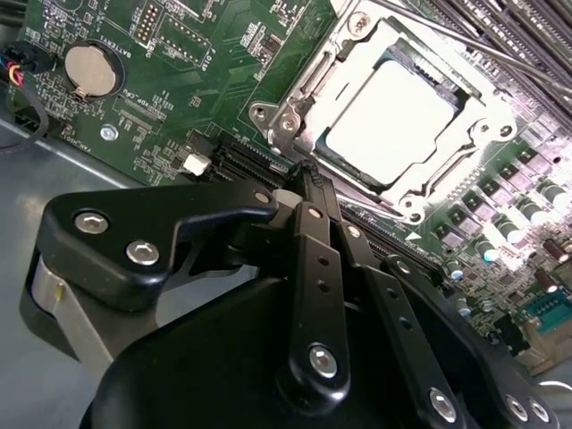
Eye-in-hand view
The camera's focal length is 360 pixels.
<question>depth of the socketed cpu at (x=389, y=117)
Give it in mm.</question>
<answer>148 millimetres</answer>
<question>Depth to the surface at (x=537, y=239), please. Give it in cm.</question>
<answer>18.9 centimetres</answer>
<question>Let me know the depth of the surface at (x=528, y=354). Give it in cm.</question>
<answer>20.1 centimetres</answer>
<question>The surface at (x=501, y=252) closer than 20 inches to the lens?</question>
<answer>yes</answer>
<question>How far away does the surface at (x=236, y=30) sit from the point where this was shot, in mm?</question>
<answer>139 millimetres</answer>
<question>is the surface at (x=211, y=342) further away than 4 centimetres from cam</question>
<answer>yes</answer>
